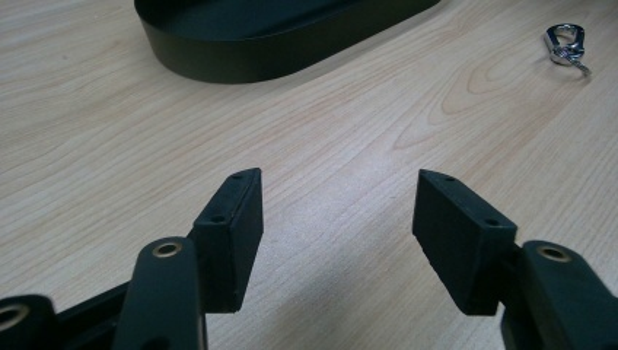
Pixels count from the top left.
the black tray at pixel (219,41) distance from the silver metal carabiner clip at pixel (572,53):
9 in
